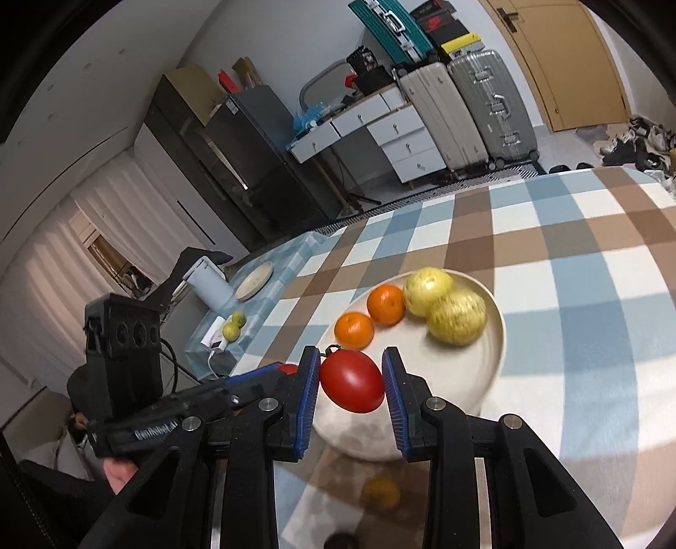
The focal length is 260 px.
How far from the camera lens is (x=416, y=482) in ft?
0.502

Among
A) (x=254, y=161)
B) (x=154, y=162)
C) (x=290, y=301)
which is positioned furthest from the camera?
(x=154, y=162)

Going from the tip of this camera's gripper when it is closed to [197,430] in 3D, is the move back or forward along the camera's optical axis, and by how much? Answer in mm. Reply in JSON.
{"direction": "back", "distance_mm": 67}

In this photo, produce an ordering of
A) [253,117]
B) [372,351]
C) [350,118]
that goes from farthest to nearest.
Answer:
[253,117]
[350,118]
[372,351]

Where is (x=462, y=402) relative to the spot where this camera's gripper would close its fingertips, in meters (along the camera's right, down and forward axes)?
(0.088, 0.051, 0.050)

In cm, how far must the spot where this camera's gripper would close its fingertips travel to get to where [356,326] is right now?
14.8

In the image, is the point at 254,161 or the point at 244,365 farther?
the point at 254,161

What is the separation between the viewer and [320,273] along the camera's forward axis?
50.6 cm

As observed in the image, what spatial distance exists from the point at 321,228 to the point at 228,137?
1.342 metres

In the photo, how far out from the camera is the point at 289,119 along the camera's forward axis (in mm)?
2095

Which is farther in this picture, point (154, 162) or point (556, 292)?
point (154, 162)

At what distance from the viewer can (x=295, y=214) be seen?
100.02 inches

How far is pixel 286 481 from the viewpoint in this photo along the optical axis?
0.208 m

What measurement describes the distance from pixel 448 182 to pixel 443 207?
1.578 meters

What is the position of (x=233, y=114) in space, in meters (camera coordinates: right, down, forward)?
(-1.024, -1.564, 1.713)

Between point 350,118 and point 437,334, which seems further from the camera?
point 350,118

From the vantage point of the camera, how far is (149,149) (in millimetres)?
2326

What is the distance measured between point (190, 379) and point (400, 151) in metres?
2.044

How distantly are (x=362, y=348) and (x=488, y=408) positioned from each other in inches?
6.02

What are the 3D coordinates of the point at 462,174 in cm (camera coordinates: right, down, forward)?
(84.2, -88.0, 166.3)

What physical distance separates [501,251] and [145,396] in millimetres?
368

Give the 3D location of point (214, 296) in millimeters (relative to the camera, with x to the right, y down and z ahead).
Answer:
(-632, 21, 1098)

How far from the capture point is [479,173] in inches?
62.23

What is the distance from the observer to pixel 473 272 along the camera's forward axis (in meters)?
0.278

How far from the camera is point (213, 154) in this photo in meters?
2.233

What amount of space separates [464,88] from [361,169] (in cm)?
143.0

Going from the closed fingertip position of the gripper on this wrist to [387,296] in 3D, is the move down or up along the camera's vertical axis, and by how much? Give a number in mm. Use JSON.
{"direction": "up", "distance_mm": 32}
